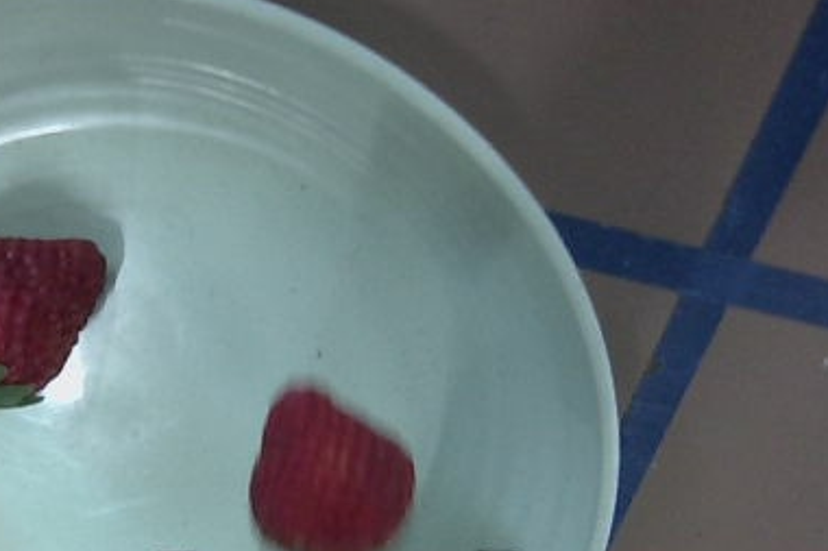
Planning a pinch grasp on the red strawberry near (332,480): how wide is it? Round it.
About 3 cm

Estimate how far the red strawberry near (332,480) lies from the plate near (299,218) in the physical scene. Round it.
About 5 cm

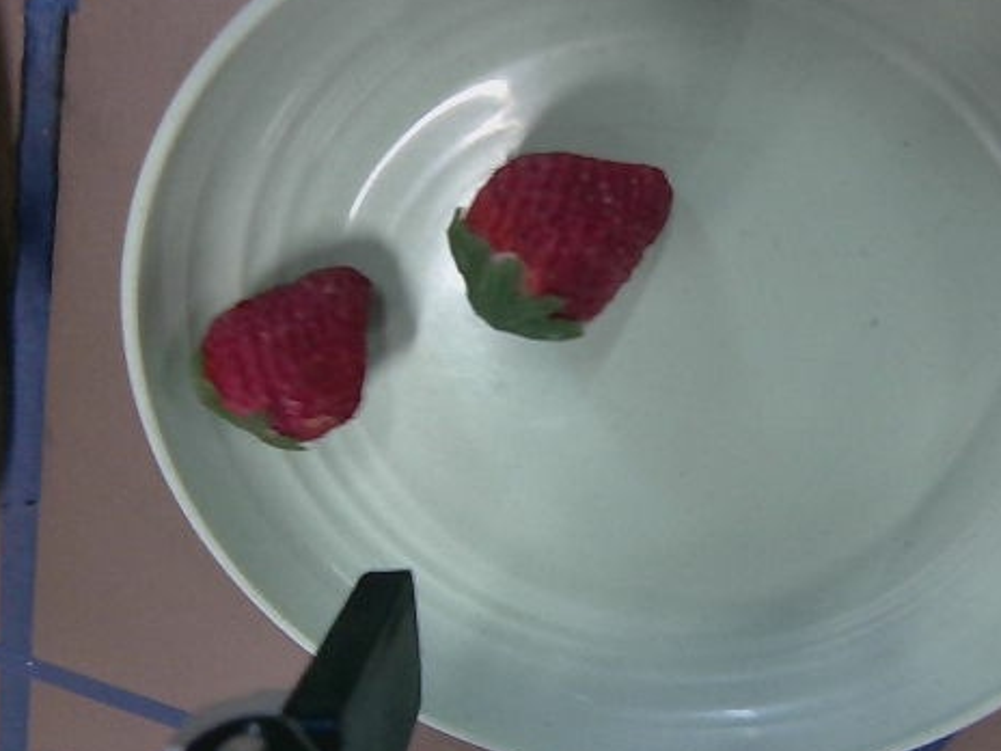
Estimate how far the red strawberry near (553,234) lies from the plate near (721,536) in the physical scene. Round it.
About 9 cm

